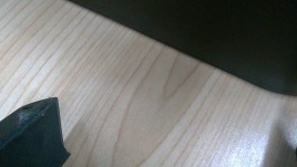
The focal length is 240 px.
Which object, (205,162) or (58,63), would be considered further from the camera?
(58,63)

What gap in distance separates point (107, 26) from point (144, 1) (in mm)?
30

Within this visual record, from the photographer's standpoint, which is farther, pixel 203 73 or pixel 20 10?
pixel 20 10

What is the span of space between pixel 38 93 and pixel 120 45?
4.3 centimetres

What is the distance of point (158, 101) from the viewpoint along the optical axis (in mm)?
103

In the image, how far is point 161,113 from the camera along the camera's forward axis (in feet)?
0.33

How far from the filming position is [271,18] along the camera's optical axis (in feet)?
0.24

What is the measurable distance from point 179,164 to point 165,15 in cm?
6.0

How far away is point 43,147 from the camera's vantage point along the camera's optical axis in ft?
0.24

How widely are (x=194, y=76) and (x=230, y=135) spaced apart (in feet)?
0.10

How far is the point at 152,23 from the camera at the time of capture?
108 mm

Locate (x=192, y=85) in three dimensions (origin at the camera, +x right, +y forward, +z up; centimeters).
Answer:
(2.0, 10.6, -0.1)

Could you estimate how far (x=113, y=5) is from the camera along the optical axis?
4.46 inches

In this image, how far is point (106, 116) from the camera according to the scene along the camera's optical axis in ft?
0.33

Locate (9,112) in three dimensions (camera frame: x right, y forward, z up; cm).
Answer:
(-5.9, 10.3, -1.2)

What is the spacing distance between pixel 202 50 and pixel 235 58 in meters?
0.01

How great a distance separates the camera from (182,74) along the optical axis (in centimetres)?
10.9

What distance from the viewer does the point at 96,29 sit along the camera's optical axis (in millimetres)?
123

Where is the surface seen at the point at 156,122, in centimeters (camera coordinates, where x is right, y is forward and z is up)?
(0.4, 9.9, -1.6)
